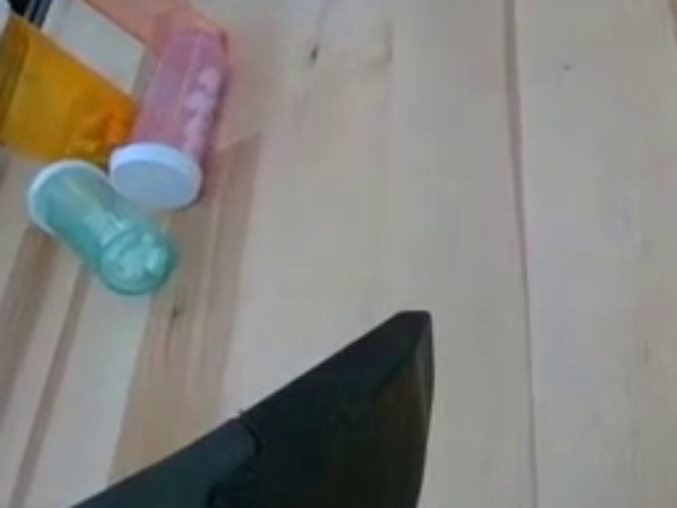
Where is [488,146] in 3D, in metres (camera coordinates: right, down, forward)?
(0.039, -0.028, 0.217)

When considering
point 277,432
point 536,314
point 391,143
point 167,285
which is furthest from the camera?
point 167,285

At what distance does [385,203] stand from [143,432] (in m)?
0.09

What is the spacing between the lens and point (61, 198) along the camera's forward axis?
29.7 cm

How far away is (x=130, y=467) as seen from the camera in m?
0.25

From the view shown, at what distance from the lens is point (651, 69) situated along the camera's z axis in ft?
0.63

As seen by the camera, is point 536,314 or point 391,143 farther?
point 391,143

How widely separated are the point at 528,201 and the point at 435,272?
29 millimetres

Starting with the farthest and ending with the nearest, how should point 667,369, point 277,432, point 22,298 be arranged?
point 22,298 → point 667,369 → point 277,432

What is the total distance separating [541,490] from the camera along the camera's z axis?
0.16 metres

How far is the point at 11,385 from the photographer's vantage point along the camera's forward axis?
31.4 cm

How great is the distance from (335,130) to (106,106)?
10.8cm

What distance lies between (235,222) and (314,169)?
31mm

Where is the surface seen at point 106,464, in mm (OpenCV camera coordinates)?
(-62, 58, 260)

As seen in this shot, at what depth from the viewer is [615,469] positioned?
15.5 cm

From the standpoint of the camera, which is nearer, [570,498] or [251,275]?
[570,498]

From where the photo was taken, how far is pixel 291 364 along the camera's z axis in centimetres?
22.9

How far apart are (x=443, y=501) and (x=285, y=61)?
176 millimetres

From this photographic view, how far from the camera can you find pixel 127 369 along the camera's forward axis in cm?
27.6

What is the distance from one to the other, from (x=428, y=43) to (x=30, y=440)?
173 millimetres

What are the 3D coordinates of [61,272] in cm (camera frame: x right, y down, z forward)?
(-9.4, 0.6, 33.1)

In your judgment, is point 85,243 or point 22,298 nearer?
point 85,243

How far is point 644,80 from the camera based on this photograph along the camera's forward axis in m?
0.19
